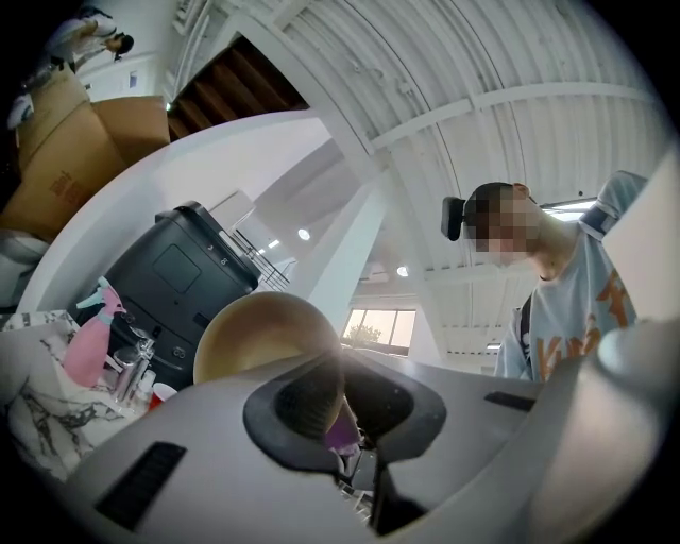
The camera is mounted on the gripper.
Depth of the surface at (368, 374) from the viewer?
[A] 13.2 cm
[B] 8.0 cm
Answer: B
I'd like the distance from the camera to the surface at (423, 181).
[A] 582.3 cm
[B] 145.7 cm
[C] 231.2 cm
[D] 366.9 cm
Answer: B
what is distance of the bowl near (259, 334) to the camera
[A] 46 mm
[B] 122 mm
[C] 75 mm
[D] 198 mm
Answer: B
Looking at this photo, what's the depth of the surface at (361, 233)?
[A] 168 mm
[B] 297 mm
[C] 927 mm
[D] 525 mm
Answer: C
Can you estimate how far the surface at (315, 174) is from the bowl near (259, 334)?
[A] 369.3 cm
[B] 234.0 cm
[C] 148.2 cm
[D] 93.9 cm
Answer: A
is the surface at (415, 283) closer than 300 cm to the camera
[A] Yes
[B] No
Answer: A
